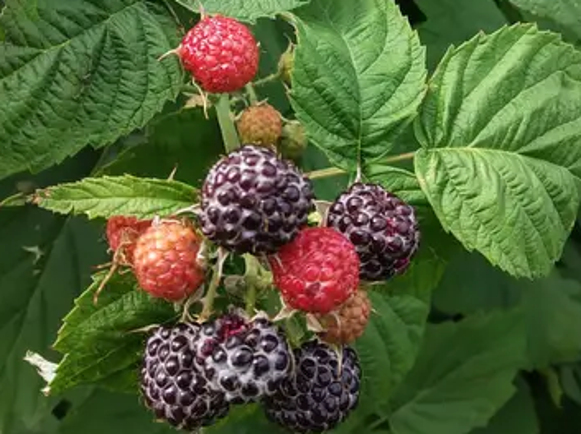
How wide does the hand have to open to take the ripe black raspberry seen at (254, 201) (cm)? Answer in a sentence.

Edge to edge, the ripe black raspberry seen at (254, 201) spans 1.4 centimetres.

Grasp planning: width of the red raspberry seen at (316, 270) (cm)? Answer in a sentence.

The width across the red raspberry seen at (316, 270) works out to 1.1 centimetres.

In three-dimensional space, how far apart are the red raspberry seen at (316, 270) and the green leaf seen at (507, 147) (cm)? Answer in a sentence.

Between the red raspberry seen at (316, 270) and the green leaf seen at (507, 147), the distance is 4.3 centimetres.

